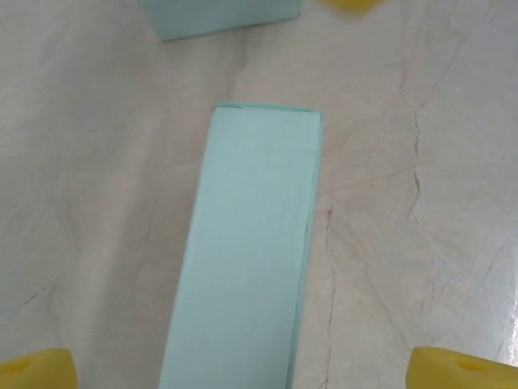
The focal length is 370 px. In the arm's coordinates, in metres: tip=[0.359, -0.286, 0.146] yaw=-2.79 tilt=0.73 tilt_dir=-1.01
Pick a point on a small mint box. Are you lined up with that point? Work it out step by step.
Small mint box: pixel (174, 19)
Going straight down, the gripper lands at: (253, 361)
Offset right in the image ≈ -0.061 m
Offset up in the image ≈ 0.211 m
Image right, in the arm's axes = (cos(yaw), sin(yaw)) = (cos(-2.79), sin(-2.79)) = (-0.939, -0.344)
Image up, in the arm's axes = (-sin(yaw), cos(yaw)) = (0.344, -0.939)
Move = offset right × image right + offset up × image up = -0.061 × (-0.939, -0.344) + 0.211 × (0.344, -0.939) = (0.130, -0.177) m
New position = tip + move = (0.359, -0.286) + (0.130, -0.177) = (0.489, -0.463) m
Distance to move = √(0.130² + (-0.177)²) = 0.220 m
Lined up (within 0.02 m)? 0.220 ≥ 0.02, so no
